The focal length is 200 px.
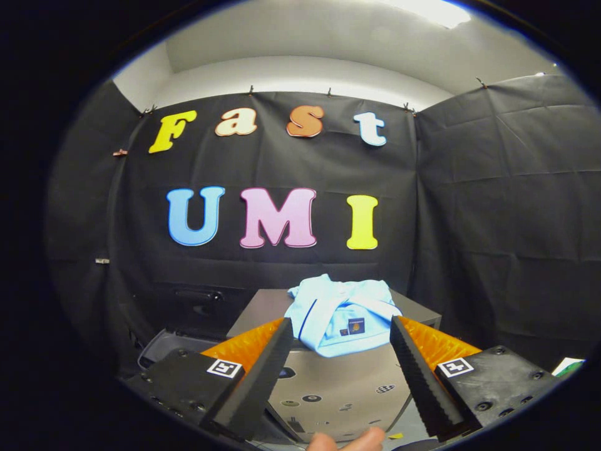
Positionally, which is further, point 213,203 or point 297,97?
point 297,97

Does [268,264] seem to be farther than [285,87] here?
No

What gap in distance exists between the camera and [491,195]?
20.82 inches

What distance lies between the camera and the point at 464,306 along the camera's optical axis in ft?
1.904

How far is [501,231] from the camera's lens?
0.478 meters

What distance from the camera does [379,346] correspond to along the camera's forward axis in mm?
235

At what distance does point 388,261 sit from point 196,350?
95.9cm

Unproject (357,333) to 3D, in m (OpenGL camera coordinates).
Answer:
(0.075, -0.180, -0.250)

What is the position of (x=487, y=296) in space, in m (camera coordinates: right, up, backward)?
(0.690, -0.312, -0.485)

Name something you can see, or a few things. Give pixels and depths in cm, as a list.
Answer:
- light blue shirt (339, 313): 28.6 cm

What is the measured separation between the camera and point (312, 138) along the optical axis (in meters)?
0.984

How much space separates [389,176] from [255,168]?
68.3cm

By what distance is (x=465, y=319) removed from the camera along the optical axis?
0.558 metres

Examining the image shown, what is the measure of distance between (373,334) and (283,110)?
1.211m

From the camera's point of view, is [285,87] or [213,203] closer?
[213,203]

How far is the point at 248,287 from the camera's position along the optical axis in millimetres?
891

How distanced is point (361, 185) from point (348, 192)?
3.32 inches

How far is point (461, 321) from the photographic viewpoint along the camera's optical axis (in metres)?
0.578
